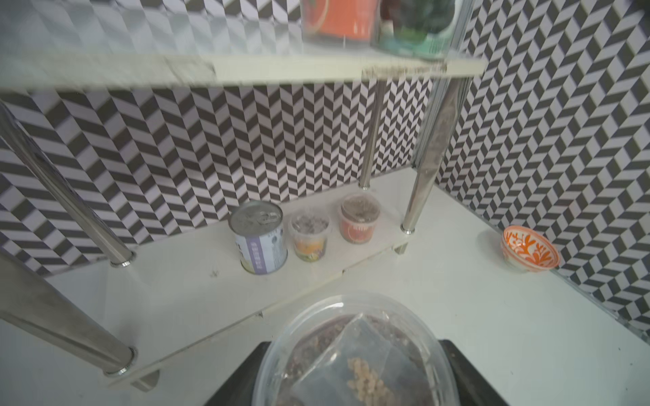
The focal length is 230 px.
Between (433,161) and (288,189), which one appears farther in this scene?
(288,189)

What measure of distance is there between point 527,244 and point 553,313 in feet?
0.47

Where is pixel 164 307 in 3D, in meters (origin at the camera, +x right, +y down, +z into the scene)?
(-0.247, 0.115, 0.310)

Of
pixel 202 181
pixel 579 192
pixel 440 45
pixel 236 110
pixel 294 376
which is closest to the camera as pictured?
pixel 294 376

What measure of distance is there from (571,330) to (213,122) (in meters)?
0.76

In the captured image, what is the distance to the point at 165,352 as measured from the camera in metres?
0.27

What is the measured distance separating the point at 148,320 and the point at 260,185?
1.028ft

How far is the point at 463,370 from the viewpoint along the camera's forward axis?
0.239 feet

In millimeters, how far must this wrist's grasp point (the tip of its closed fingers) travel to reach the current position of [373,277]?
373

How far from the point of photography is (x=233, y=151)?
45.9 cm

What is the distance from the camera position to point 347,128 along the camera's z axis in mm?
588

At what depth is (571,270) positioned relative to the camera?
556 millimetres

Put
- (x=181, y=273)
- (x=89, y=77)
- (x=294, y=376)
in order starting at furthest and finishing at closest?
(x=181, y=273)
(x=89, y=77)
(x=294, y=376)

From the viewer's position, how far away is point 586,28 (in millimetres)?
436

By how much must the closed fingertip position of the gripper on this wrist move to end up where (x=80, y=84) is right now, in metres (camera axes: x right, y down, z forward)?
(-0.139, -0.116, 0.025)

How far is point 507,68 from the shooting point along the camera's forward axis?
21.95 inches

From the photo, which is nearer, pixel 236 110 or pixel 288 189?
pixel 236 110

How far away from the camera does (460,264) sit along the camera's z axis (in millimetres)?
513

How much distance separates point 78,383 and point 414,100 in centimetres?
85.4

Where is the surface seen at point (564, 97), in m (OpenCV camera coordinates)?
(0.472, -0.246, 0.491)

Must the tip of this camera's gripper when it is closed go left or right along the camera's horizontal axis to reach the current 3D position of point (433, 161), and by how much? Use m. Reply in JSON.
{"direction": "right", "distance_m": 0.142}

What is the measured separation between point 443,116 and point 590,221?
0.46m

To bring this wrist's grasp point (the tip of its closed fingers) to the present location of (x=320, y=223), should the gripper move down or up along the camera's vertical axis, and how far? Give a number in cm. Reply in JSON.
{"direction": "up", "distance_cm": 4.1}

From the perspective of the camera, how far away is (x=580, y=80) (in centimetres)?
46.5

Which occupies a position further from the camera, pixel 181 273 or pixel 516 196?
pixel 516 196

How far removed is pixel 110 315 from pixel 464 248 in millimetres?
647

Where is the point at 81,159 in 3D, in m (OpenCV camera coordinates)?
(-0.398, -0.082, 0.343)
